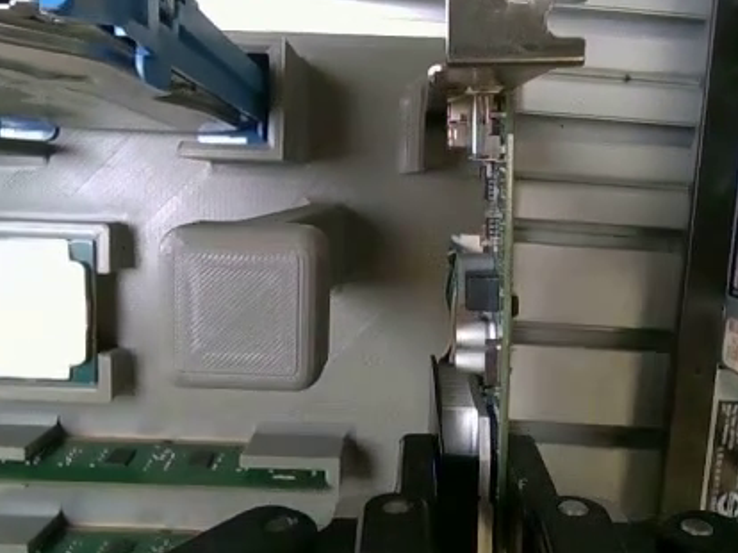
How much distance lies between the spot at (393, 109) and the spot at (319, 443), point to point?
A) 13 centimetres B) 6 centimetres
A

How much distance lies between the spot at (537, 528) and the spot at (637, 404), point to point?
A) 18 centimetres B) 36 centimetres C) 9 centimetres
A

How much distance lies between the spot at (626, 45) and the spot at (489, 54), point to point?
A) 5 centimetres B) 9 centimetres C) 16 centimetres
C

